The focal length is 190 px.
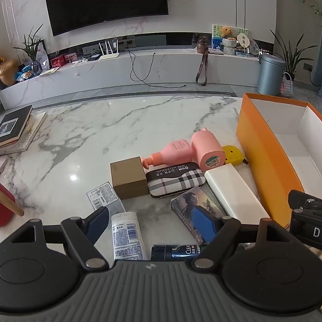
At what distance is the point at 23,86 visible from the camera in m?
1.655

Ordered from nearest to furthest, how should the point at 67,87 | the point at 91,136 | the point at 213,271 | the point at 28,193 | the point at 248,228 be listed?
the point at 213,271
the point at 248,228
the point at 28,193
the point at 91,136
the point at 67,87

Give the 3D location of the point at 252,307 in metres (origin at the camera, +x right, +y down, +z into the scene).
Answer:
(0.028, 0.043, 0.036)

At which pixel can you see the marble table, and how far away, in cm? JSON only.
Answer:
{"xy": [125, 124], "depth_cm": 51.5}

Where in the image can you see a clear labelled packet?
[102,196]

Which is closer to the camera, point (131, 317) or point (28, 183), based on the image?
point (131, 317)

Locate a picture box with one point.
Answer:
(196, 208)

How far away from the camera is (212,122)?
50.2cm

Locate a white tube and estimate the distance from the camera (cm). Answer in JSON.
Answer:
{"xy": [127, 235], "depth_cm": 25.6}

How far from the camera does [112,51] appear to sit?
64.41 inches

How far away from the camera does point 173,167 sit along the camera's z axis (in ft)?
1.185

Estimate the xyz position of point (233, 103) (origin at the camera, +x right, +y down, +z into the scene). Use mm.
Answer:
(249, -198, 583)

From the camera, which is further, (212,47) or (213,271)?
(212,47)

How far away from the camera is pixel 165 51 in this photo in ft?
5.162

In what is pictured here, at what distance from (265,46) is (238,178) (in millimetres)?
2084

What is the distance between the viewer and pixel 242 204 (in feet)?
0.928

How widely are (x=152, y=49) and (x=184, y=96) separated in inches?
55.08

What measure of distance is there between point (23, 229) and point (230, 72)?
194.0 centimetres

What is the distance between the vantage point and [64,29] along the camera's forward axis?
138.0 cm

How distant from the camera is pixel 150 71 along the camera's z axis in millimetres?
1637

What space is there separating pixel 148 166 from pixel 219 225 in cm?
29.8

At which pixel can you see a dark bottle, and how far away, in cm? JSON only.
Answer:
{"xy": [176, 251], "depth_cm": 23.2}
